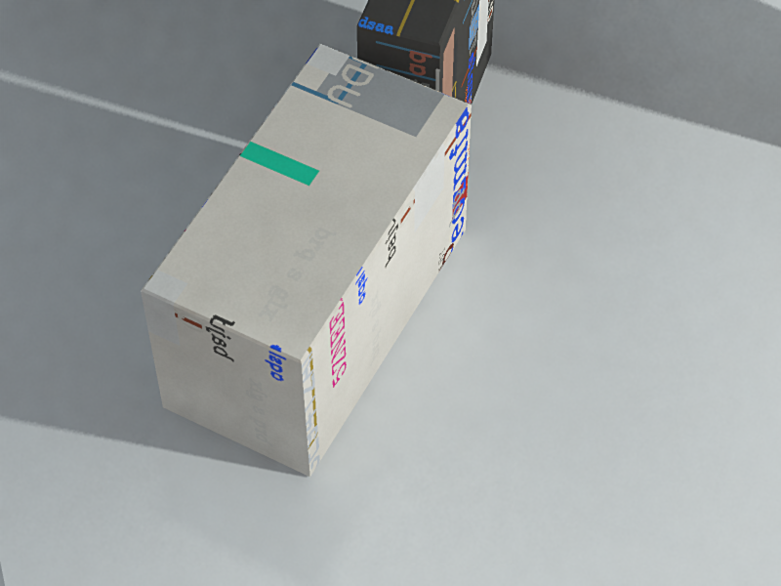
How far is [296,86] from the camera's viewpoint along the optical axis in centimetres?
69.9

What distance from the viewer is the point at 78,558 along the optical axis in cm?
68.1

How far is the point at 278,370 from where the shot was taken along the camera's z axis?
647mm

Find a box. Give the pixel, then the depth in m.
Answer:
(309,257), 0.658 m

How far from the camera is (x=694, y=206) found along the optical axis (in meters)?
0.76

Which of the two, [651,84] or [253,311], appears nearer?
[253,311]

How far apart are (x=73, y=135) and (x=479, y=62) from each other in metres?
0.16

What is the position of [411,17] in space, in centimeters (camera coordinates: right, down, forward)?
(0.7, -9.7, 70.2)

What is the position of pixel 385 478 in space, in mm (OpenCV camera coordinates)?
(-2, 65, 698)

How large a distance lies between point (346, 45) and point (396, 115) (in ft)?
0.41

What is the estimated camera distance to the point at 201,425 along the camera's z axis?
0.71 meters

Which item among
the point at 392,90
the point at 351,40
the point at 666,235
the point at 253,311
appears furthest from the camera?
the point at 351,40

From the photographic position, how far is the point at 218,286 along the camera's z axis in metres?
0.65

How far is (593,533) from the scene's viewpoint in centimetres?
68.6

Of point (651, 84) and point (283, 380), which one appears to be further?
point (651, 84)

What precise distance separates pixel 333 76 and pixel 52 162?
0.14 m

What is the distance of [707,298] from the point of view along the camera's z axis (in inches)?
29.14

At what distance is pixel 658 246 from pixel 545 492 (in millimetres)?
115
